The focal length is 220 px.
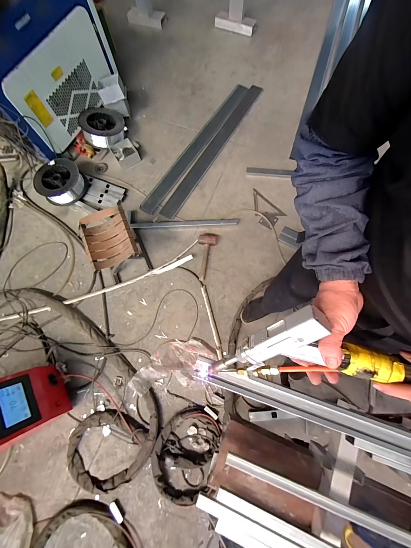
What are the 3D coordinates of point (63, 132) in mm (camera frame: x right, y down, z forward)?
(-941, -934, 1472)

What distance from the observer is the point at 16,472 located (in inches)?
42.54

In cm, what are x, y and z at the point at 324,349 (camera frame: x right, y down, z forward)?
(16.4, 10.4, 30.8)

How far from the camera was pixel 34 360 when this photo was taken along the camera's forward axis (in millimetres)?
1232

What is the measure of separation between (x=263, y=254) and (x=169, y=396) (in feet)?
3.175

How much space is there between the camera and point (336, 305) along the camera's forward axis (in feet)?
1.032

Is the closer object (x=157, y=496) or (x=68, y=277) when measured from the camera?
(x=157, y=496)

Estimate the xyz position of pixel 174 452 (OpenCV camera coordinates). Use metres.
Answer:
(-0.147, 0.859, 1.070)

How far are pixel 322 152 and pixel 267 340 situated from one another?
0.278 meters

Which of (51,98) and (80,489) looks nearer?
(80,489)

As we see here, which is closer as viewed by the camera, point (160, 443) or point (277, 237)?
point (160, 443)

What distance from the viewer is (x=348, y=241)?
12.49 inches

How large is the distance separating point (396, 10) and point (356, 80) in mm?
56

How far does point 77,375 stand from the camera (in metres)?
1.161

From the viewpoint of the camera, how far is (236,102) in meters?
1.592

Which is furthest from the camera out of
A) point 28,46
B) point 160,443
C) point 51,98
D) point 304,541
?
point 51,98

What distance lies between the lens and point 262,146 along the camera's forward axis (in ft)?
5.324

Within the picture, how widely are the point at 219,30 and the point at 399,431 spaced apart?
288.7cm

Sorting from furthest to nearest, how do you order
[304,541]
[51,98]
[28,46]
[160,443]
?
[51,98]
[28,46]
[160,443]
[304,541]

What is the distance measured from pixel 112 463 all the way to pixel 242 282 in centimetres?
112.6

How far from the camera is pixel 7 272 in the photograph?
137.5 centimetres

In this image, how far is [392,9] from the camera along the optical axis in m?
0.175

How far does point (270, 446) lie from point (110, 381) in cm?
96.0
